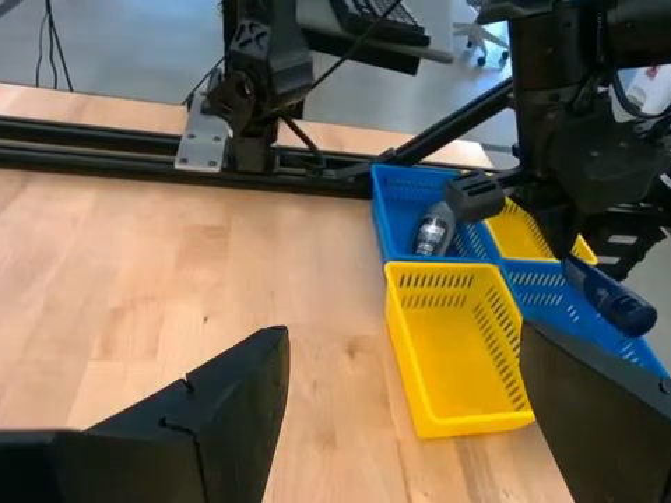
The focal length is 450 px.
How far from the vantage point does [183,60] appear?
2638 mm

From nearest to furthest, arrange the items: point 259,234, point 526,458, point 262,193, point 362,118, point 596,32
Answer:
1. point 596,32
2. point 526,458
3. point 259,234
4. point 262,193
5. point 362,118

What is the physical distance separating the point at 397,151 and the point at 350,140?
0.134 metres

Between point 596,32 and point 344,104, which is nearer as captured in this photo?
point 596,32

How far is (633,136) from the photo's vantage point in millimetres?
286

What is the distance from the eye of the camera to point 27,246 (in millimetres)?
424

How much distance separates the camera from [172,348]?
1.218ft

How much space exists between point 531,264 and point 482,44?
3.630 metres

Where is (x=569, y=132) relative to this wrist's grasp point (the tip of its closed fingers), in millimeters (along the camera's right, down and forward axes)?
(144, -102, 193)

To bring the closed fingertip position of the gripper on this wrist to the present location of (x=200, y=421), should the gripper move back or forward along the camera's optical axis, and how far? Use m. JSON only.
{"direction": "back", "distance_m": 0.046}

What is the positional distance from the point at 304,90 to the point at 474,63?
3.460 meters

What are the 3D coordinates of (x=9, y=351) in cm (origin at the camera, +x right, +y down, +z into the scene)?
(-24.3, 7.5, 34.8)

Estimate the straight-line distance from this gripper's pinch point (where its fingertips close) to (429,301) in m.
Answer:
0.335

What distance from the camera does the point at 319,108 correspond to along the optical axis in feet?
8.124

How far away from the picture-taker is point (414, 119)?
100.97 inches

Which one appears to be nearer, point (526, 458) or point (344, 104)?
point (526, 458)

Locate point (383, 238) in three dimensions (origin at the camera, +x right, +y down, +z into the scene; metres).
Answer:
(0.049, -0.013, 0.458)

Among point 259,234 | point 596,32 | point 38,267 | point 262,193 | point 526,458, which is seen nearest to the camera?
point 596,32

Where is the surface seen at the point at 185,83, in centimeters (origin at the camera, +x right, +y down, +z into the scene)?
(-79.5, -89.3, 244.9)

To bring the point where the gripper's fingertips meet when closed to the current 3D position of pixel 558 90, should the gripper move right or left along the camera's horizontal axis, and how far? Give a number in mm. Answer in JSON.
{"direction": "right", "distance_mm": 134}

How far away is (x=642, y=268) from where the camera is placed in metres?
1.929

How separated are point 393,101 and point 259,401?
278.6 cm

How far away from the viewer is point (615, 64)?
0.275 m

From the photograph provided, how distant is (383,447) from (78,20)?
128.85 inches

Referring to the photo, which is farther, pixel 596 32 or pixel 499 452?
pixel 499 452

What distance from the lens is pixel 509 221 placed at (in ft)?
1.853

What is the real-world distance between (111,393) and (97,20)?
317.4 centimetres
